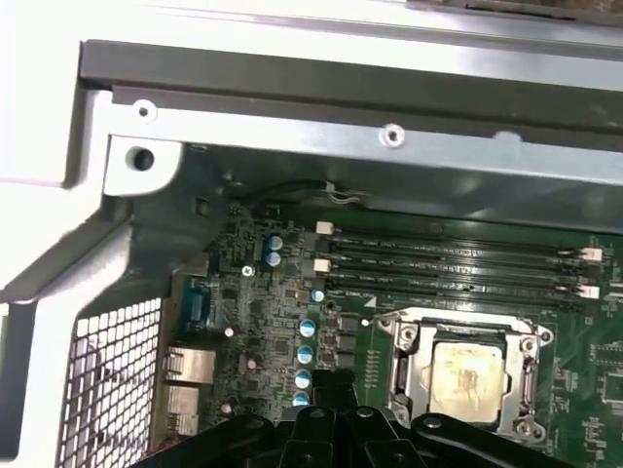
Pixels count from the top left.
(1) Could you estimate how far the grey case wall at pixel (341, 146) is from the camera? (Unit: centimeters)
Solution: 7.7cm
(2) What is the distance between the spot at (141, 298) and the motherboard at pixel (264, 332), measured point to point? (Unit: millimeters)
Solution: 80mm
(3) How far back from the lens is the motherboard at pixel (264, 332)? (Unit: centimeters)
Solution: 22.3cm
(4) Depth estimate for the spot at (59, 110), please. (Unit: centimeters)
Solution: 7.6cm
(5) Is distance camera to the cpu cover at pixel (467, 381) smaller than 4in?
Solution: no
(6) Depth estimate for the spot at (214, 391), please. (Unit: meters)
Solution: 0.221m
